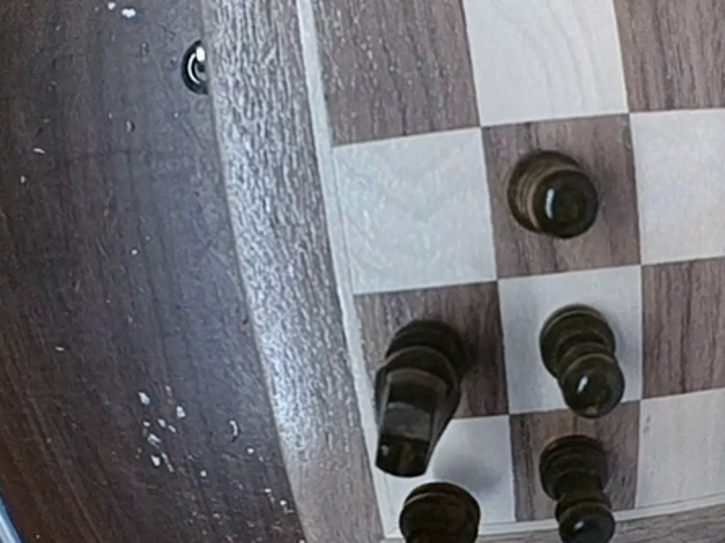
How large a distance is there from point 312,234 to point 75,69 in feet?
0.32

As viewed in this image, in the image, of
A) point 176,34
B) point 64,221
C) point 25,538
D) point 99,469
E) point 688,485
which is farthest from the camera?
point 25,538

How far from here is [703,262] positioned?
0.322ft

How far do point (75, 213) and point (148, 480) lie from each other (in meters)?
0.09

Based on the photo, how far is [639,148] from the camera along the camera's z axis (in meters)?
0.10

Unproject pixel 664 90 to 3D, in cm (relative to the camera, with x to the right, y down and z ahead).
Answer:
(5.8, -3.6, 9.2)

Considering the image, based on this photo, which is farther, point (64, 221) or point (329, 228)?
point (64, 221)

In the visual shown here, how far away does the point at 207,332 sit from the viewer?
0.15 metres

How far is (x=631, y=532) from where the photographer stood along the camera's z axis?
11.5 centimetres

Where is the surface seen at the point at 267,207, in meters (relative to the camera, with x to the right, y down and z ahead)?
(-0.020, -0.013, 0.115)

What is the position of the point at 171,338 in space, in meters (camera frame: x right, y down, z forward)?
(-0.056, 0.020, 0.156)

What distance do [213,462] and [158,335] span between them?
0.144 feet

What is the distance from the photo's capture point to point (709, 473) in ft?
0.35

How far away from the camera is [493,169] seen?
103 mm

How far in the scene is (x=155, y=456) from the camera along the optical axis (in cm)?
16.8

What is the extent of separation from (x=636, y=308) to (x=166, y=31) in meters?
0.14

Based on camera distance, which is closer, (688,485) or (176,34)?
(688,485)

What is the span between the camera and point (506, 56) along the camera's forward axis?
3.85 inches

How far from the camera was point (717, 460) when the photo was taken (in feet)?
0.35

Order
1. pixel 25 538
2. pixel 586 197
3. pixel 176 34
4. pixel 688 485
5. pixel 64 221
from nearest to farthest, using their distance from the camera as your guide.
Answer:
pixel 586 197 < pixel 688 485 < pixel 176 34 < pixel 64 221 < pixel 25 538

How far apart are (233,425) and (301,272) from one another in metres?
0.07

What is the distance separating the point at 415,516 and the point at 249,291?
5.9cm

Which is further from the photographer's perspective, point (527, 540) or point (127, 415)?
point (127, 415)
